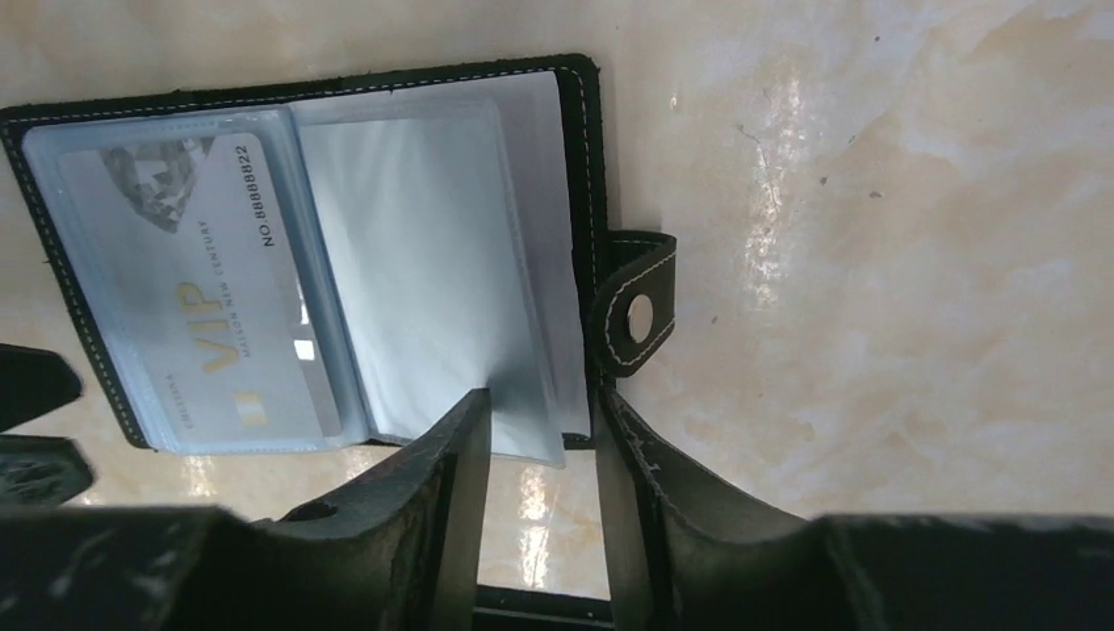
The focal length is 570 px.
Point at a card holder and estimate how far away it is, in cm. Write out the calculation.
Pixel: (419, 296)
Edge pixels: (324, 80), (358, 440)
Size in pixels = √((358 − 324)² + (440 − 80)²) = 362 px
True size ≈ 9.8 cm
Distance from the camera = focal length × true size ÷ size in pixels = 570 × 9.8 ÷ 362 = 15.4 cm
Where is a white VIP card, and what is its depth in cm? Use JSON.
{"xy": [172, 197], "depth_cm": 14.1}
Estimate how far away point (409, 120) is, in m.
0.132
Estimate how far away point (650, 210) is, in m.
0.141
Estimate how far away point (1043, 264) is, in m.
0.135
